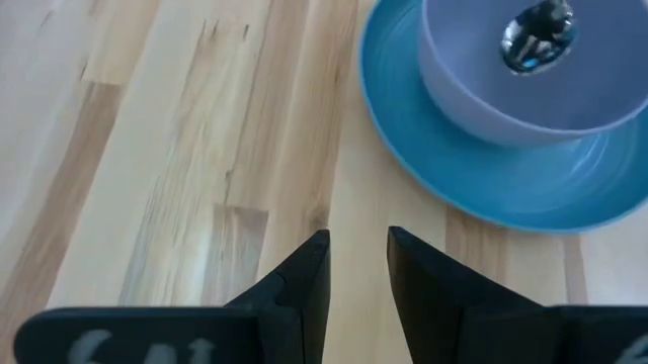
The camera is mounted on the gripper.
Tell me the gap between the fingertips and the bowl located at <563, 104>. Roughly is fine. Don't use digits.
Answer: nine inches
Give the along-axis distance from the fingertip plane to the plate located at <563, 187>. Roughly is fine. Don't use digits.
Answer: six inches
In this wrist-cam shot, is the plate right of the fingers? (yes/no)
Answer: yes
